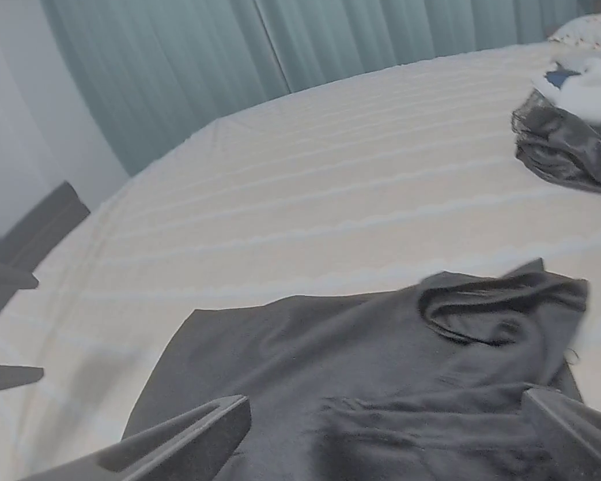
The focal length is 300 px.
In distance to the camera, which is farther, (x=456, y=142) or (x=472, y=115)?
(x=472, y=115)

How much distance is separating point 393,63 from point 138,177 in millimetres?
1233

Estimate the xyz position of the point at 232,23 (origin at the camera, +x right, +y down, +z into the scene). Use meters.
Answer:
(-0.413, -1.130, 1.411)

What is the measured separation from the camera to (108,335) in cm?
33.8

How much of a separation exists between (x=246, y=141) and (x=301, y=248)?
580 mm

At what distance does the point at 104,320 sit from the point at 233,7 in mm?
1632

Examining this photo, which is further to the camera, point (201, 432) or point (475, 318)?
point (475, 318)

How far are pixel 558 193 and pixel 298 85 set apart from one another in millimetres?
1566

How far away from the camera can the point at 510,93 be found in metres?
0.431

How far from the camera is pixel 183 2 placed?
4.589ft

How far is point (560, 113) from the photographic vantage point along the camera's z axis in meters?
0.213

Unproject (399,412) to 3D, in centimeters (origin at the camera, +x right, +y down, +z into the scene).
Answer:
(4.5, 8.5, 12.8)

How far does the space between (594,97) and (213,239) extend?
0.488 metres

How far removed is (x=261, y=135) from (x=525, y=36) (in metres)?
1.326

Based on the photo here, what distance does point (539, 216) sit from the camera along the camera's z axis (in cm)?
20.0

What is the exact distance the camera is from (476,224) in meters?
0.226

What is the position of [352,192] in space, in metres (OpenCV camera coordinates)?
(0.061, -0.058, 0.352)

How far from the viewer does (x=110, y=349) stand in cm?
31.4

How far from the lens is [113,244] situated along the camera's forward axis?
589 millimetres

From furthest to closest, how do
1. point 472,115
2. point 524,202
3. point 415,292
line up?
point 472,115, point 524,202, point 415,292

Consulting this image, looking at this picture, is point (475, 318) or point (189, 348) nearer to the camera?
point (475, 318)

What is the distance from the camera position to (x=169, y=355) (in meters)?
0.251

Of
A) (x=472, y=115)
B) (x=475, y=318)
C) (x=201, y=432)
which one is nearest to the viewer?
(x=201, y=432)
